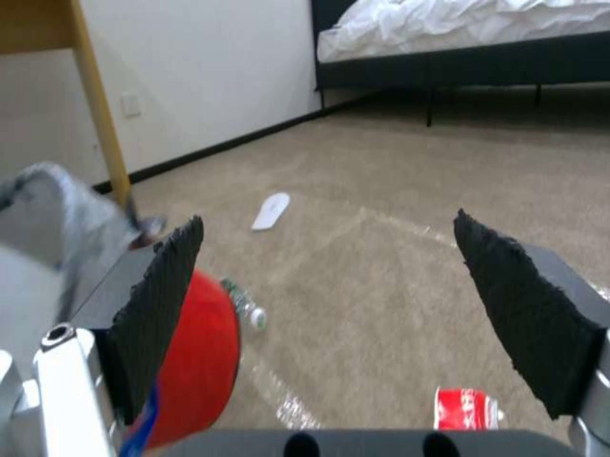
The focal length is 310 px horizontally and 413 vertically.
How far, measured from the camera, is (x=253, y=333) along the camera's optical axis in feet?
2.252

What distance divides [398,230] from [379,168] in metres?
0.528

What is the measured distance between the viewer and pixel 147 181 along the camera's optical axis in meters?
1.813

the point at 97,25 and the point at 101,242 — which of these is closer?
the point at 101,242

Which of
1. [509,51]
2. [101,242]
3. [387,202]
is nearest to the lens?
[101,242]

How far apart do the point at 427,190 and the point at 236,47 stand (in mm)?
1547

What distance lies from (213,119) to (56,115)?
32.65 inches

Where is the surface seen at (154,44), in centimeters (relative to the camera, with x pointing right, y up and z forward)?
(-85.9, 78.2, 178.7)

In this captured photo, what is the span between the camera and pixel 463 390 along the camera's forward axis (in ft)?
1.548

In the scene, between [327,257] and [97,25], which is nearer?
[327,257]

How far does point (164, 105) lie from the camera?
1879mm

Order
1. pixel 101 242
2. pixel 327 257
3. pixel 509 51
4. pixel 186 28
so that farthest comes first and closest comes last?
pixel 186 28
pixel 509 51
pixel 327 257
pixel 101 242

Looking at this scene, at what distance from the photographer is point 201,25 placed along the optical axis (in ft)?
6.349

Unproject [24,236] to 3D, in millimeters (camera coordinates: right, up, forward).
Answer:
(-257, -8, 287)

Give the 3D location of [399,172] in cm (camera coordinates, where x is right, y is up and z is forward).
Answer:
(41.3, 17.3, 135.4)

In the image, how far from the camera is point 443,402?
18.61 inches

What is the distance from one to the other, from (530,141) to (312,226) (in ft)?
3.567

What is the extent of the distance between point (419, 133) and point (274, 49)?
1165mm

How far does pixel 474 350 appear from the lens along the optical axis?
0.566 metres

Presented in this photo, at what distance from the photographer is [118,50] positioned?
5.528 ft

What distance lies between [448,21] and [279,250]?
1.396 meters

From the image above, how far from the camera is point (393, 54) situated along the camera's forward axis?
1973mm
